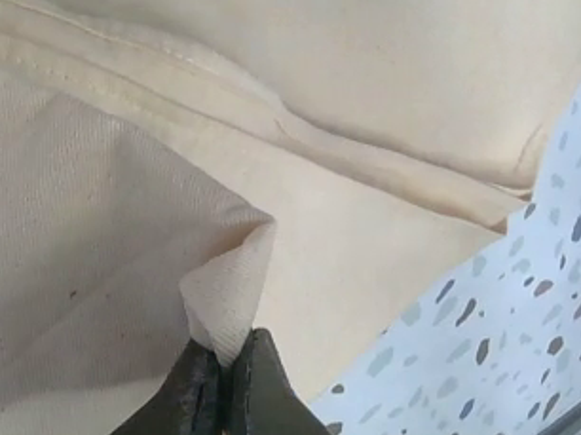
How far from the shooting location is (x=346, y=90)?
0.301m

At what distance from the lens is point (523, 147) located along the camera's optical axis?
40.4 cm

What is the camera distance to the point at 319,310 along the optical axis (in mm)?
335

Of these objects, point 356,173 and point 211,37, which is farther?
point 356,173

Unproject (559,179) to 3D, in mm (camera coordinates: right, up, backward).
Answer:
(161, 23, -445)

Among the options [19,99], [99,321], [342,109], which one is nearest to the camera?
[19,99]

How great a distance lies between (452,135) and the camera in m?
0.359

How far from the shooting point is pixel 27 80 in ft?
0.674

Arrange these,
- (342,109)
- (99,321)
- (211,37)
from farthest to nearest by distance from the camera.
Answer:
1. (342,109)
2. (211,37)
3. (99,321)

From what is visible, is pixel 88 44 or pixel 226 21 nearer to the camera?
pixel 88 44

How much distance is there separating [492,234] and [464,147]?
0.058 meters

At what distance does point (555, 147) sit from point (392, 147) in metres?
0.144

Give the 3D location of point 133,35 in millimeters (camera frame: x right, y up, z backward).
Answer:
(-48, 56, -224)

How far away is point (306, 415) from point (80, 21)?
15.4cm

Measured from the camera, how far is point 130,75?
22.5 cm

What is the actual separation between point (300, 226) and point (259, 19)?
86 mm

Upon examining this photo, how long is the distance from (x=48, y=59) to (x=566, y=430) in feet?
1.819

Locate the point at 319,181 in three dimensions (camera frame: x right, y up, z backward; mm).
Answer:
(12, 15, -298)

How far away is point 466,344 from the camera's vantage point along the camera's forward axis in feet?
1.495

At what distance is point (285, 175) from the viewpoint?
28.5 cm

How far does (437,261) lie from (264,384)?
0.931 feet

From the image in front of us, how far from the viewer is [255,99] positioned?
0.262 m

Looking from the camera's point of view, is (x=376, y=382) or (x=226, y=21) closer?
(x=226, y=21)
